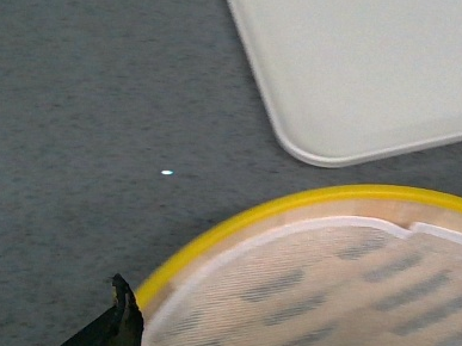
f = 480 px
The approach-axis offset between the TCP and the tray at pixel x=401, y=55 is 279 mm.
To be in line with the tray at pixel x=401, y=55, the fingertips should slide 70 mm to the right.
